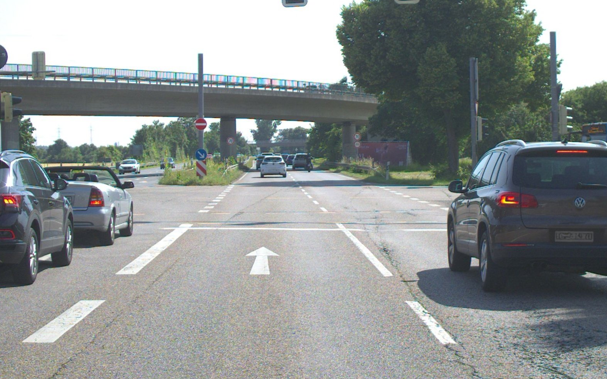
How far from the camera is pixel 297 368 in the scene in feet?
30.7

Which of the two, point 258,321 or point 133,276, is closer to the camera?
point 258,321

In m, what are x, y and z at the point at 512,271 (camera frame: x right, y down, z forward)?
(2.20, 0.85, 13.97)

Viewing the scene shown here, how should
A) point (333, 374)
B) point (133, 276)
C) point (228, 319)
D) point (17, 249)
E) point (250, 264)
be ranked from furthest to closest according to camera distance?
point (250, 264) > point (133, 276) > point (17, 249) > point (228, 319) > point (333, 374)

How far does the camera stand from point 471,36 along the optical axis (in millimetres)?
73709

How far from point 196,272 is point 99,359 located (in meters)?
7.09

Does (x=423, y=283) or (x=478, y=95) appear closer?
(x=423, y=283)

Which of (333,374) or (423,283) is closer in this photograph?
(333,374)

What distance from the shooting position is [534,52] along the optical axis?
244 ft

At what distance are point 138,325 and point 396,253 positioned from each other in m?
9.39

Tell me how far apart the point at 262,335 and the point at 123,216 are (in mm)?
11397

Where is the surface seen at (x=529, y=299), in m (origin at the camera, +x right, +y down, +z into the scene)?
(2.40, 1.16, 14.10)

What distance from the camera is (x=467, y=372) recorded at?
9174mm

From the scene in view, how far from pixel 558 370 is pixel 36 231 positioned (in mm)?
7213

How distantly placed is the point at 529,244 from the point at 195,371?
5552 millimetres

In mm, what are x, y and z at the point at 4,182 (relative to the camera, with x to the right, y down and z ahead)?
(-3376, -82, 14923)

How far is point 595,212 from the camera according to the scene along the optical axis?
1366cm

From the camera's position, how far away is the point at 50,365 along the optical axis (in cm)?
948

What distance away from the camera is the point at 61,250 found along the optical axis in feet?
54.0

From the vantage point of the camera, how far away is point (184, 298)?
45.4ft

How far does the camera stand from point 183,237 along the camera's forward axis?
77.1ft

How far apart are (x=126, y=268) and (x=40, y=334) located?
635 centimetres

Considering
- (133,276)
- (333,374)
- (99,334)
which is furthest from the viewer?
(133,276)
